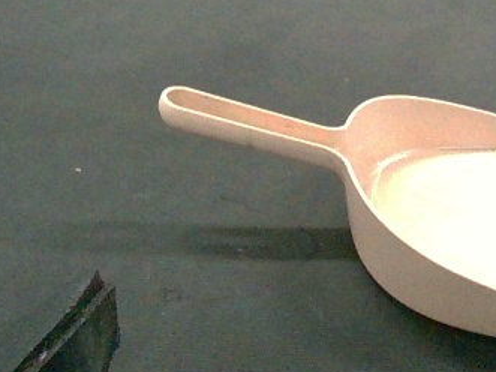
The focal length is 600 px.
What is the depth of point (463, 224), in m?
0.42
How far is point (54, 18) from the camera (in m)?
0.79
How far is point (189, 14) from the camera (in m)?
0.83
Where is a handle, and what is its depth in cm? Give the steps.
Pixel: (191, 110)
Endpoints: (159, 101), (335, 149)
Apparent size = sqrt((335 - 159)**2 + (149 - 101)**2) = 182 px
True size ~ 11.9 cm
Distance = focal length * true size / apparent size = 600 * 11.9 / 182 = 39.2 cm
